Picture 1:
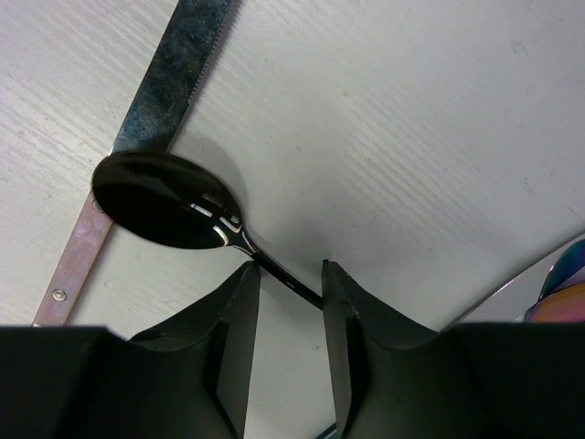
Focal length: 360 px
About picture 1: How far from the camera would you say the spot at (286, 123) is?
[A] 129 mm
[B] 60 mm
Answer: A
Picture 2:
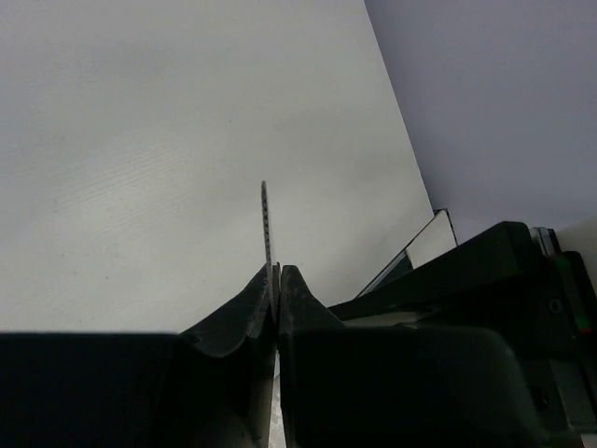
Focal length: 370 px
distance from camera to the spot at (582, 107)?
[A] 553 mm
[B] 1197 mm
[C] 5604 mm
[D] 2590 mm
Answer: A
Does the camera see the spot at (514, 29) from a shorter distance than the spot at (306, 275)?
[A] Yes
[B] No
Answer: B
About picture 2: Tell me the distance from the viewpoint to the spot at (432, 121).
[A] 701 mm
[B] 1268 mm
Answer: A
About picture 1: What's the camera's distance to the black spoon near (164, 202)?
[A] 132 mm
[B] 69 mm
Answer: A
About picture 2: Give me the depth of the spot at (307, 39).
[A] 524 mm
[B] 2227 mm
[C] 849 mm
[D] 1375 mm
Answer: A
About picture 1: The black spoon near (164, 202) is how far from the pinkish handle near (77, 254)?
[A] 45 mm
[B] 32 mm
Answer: A
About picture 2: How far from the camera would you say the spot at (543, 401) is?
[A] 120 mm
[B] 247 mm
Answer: A
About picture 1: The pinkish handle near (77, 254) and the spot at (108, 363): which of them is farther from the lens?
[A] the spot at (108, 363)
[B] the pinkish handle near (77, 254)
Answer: B
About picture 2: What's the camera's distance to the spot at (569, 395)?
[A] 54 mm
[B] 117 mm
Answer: B
